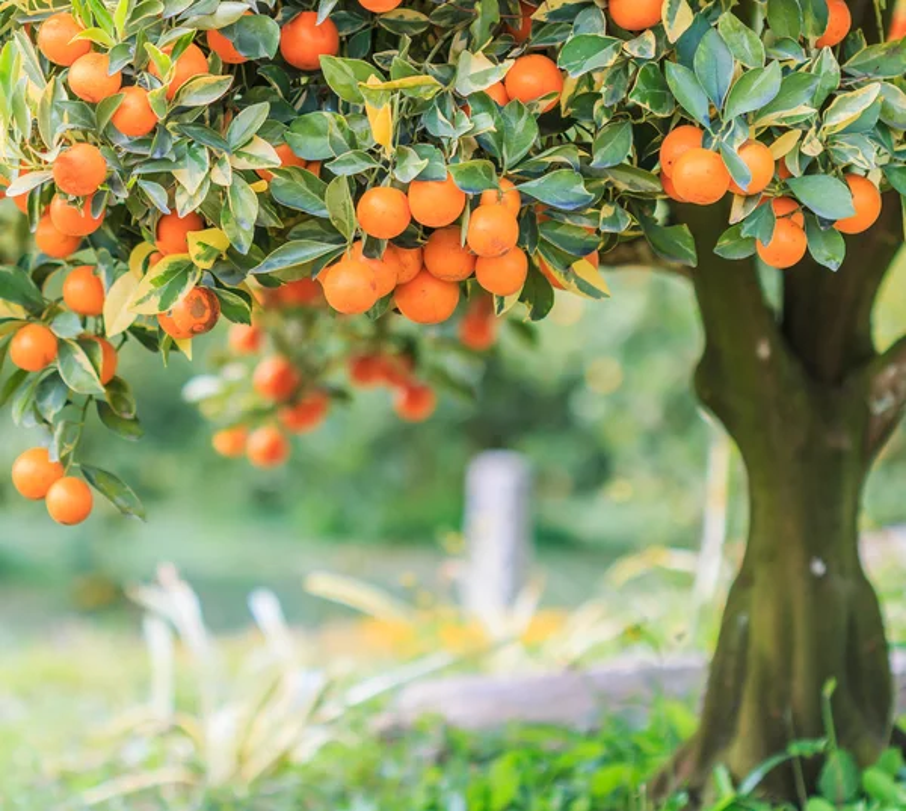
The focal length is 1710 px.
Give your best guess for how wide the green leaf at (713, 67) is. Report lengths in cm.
Something like 2.6 cm.
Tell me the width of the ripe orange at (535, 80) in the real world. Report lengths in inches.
About 1.6 in.
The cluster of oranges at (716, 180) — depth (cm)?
117.9 cm from the camera.
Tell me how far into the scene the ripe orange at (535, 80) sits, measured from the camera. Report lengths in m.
The ripe orange at (535, 80) sits about 1.238 m away.
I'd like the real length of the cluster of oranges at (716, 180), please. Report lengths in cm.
Around 15.4 cm, longest side.
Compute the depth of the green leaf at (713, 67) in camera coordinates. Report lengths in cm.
It's 118.6 cm away.
